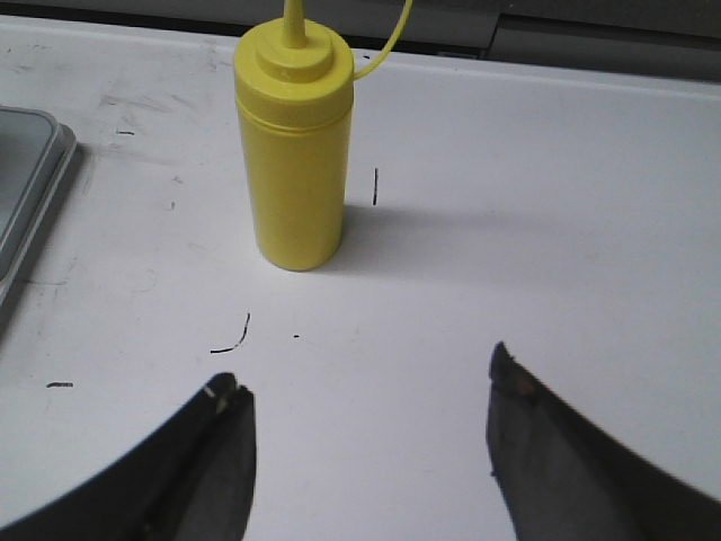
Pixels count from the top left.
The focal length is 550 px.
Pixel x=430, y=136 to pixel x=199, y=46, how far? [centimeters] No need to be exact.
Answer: 23 cm
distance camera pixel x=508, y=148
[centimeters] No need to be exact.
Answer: 48 cm
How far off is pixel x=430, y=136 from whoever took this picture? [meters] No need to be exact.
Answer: 0.48 m
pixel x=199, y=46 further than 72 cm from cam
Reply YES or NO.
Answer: NO
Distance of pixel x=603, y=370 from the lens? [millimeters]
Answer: 379 mm
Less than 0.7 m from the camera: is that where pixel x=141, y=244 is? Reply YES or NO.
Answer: YES
